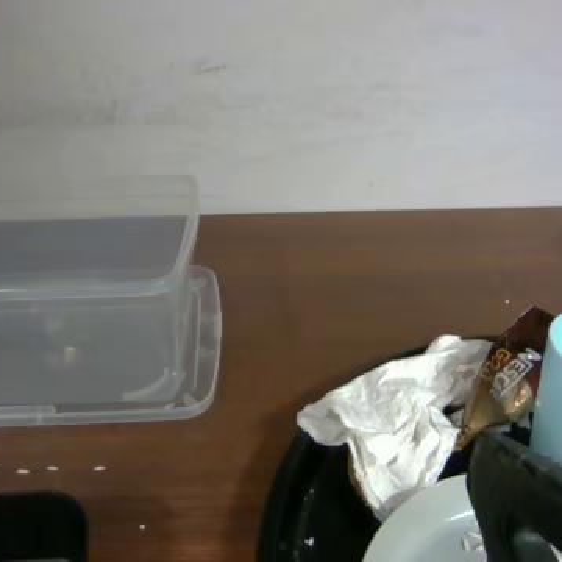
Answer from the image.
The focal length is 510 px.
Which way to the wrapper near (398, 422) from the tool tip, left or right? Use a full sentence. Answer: To reach the wrapper near (398, 422), the hand has to go right.
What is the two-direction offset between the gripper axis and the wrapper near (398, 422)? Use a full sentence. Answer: Aligning the claw with the wrapper near (398, 422) in the gripper frame takes 0.092 meters right and 0.114 meters down.
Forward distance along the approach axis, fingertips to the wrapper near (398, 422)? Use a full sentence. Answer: The wrapper near (398, 422) lies ahead of the gripper tips, along the gripper axis, by 0.139 meters.
